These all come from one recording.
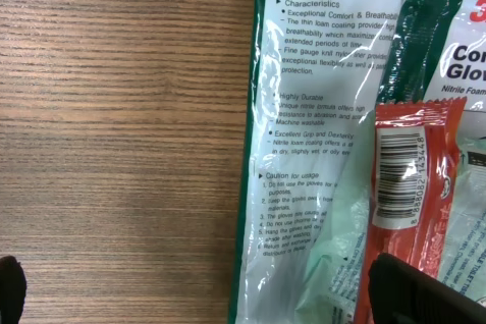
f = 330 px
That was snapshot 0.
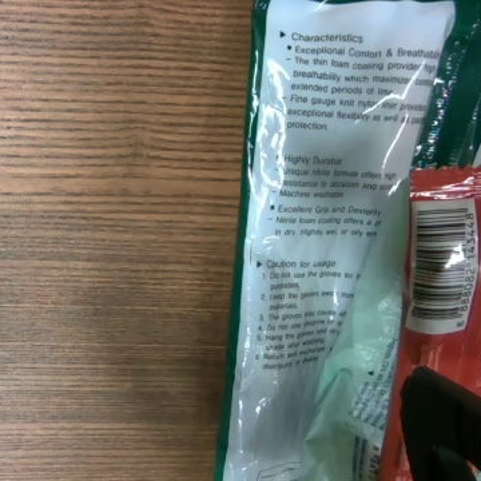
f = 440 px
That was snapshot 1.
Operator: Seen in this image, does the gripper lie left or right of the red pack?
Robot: left
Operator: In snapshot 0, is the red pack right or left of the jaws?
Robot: right
